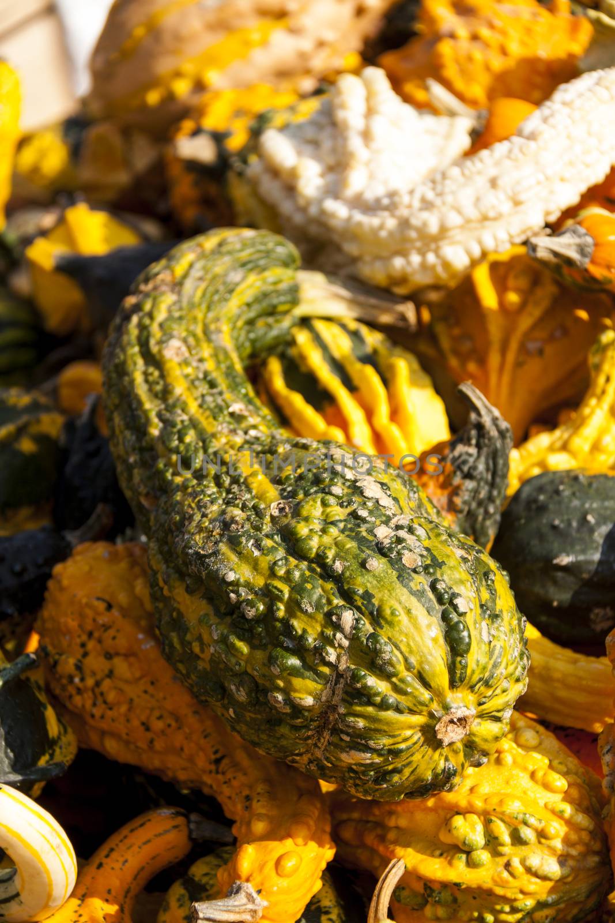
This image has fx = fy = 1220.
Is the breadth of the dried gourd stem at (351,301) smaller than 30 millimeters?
yes
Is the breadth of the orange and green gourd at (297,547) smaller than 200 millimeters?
yes
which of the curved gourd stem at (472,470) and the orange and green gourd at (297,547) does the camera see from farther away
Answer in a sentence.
Of the curved gourd stem at (472,470) and the orange and green gourd at (297,547), the more remote from the camera is the curved gourd stem.
